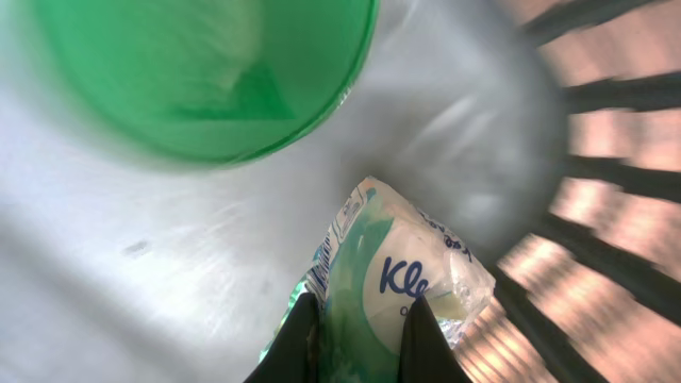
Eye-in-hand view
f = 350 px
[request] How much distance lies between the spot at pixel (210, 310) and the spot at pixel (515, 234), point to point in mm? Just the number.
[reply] 149
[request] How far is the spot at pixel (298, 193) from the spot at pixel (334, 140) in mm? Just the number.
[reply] 28
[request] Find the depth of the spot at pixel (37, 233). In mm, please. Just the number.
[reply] 164
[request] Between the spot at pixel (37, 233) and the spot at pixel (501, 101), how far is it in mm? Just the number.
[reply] 219
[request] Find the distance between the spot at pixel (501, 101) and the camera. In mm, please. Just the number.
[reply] 139
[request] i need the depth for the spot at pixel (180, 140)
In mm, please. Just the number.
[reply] 148
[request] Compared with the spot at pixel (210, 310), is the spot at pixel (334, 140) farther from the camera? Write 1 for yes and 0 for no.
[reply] 0
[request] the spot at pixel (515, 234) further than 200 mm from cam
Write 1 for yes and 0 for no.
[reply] 0
